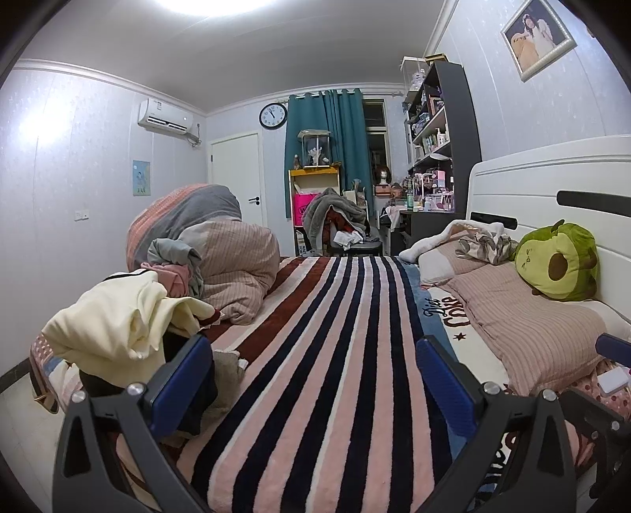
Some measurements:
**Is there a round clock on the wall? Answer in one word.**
Yes

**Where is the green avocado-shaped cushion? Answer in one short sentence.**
It is on the bed, next to the headboard.

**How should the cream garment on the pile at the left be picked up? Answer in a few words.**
Pinch a fold and lift gently.

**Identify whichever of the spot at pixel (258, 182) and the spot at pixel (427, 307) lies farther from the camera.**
the spot at pixel (258, 182)

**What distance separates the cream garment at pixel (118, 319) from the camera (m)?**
0.20 m

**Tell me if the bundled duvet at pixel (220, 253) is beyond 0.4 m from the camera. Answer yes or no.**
yes

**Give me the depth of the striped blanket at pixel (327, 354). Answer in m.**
0.54 m

